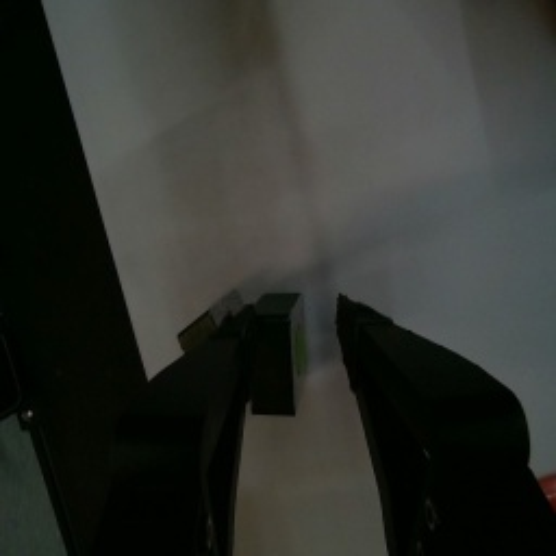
<question>is the spot at pixel [216, 216] closer than 0.3 meters to the camera</question>
<answer>yep</answer>
<question>Which object has the greater depth, the spot at pixel [448, 129] or the spot at pixel [368, 387]? Answer in a sentence.</question>
<answer>Of the spot at pixel [448, 129] and the spot at pixel [368, 387], the one with the larger depth is the spot at pixel [448, 129].</answer>
<question>Depth to the spot at pixel [233, 478], please. No need to be exact. Answer in a sentence.</question>
<answer>The picture puts the spot at pixel [233, 478] at a depth of 0.11 meters.</answer>
<question>Work out how far the spot at pixel [389, 218] is from the camera's viewpoint. No need to be exact. Answer in a sentence.</question>
<answer>From the lens, the spot at pixel [389, 218] is about 0.17 meters away.</answer>
<question>the spot at pixel [183, 261] further than 0.5 meters from cam</question>
<answer>nope</answer>
<question>distance camera the spot at pixel [316, 107]
No need to be exact. Answer in a sentence.</question>
<answer>The camera sees the spot at pixel [316, 107] at a depth of 0.17 meters.</answer>
<question>How far from the spot at pixel [316, 107] is the spot at pixel [389, 218]? No need to be exact. Answer in a sentence.</question>
<answer>The distance separating the spot at pixel [389, 218] and the spot at pixel [316, 107] is roughly 0.06 meters.</answer>
